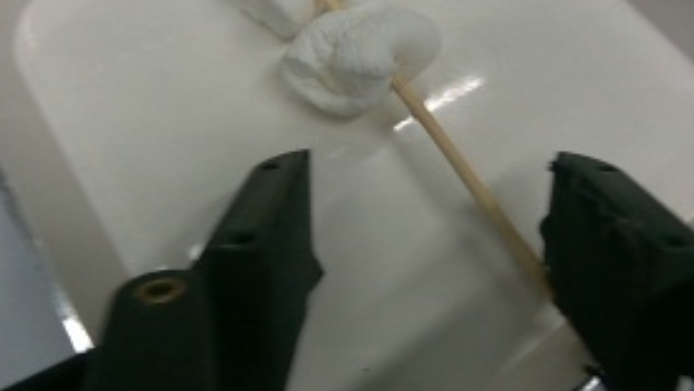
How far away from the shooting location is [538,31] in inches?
5.23

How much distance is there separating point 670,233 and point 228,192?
84mm

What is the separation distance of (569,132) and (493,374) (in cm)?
5.7

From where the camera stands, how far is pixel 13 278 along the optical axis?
4.45 inches

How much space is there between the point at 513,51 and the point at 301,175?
71 mm

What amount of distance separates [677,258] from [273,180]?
0.06 metres

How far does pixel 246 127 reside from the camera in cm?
12.4

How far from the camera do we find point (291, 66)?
0.11 meters

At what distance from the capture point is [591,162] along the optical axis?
0.282 ft

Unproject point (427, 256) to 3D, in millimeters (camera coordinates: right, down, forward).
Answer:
(17, 12, 112)

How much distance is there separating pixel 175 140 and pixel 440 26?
0.07 metres

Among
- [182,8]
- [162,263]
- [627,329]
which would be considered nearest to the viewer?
[627,329]

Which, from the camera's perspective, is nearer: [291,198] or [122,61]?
[291,198]

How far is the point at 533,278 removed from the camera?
4.27 inches

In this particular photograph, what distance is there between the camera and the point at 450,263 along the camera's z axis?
0.11 metres

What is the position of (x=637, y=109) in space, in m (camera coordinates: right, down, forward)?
(0.069, -0.020, 0.124)

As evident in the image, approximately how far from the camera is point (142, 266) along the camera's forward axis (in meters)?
0.11

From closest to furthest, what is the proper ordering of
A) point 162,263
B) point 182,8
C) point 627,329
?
1. point 627,329
2. point 162,263
3. point 182,8

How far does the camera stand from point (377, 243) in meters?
0.11

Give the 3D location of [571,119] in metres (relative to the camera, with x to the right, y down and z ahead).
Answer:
(0.052, -0.018, 0.123)

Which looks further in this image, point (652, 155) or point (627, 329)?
point (652, 155)

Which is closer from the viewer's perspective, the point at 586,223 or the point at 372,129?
the point at 586,223

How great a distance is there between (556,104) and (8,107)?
0.12 meters
